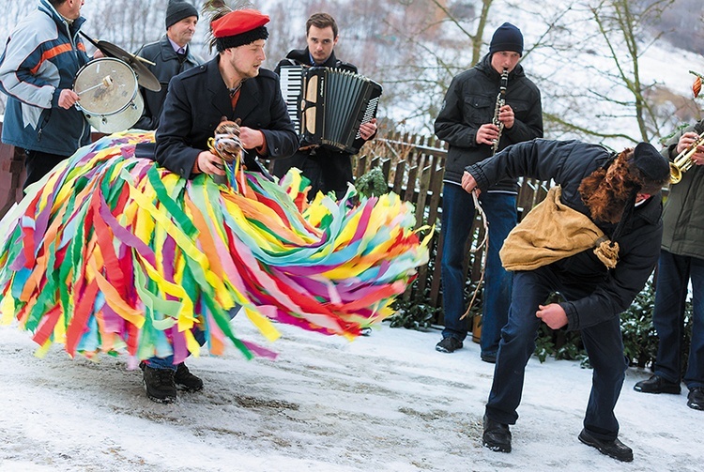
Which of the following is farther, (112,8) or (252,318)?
(112,8)

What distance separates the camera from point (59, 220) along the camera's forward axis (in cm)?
412

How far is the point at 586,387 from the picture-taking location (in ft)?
18.4

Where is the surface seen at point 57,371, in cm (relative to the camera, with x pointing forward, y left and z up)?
(444, 153, -70)

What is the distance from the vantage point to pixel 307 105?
233 inches

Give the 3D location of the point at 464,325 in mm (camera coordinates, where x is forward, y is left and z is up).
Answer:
(6188, -810, -644)

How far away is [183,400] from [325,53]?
9.17ft

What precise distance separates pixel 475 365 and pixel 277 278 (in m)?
2.32

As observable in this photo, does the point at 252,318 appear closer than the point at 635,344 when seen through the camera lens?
Yes

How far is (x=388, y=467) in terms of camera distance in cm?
380

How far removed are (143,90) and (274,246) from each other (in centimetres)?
224

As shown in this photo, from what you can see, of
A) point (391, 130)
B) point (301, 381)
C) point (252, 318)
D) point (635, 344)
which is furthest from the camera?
point (391, 130)

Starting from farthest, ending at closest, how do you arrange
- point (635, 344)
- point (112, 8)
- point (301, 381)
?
point (112, 8) > point (635, 344) > point (301, 381)

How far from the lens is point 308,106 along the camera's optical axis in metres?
5.93

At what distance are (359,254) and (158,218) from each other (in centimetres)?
93

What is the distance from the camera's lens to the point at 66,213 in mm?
4152

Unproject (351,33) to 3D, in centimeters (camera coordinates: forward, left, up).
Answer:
(1717, 1, 406)

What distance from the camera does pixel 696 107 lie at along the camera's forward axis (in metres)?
10.0

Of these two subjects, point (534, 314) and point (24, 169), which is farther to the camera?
point (24, 169)

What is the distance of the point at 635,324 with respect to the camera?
241 inches

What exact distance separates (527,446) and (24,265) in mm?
2656

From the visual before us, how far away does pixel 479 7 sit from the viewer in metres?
15.0

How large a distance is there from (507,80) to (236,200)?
2.57 meters
